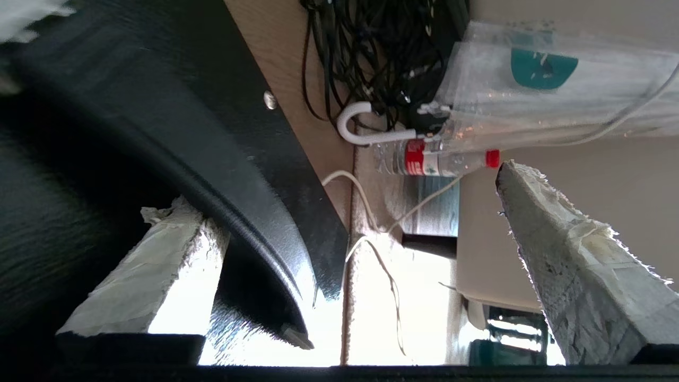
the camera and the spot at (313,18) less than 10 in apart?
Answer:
No.
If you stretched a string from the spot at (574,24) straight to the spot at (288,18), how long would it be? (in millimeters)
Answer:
335 mm.
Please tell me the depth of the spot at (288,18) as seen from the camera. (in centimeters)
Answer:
30.2 cm.
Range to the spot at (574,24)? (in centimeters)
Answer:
39.2 cm.
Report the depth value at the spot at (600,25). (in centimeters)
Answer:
38.1 cm.
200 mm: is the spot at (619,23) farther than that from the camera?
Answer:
Yes.
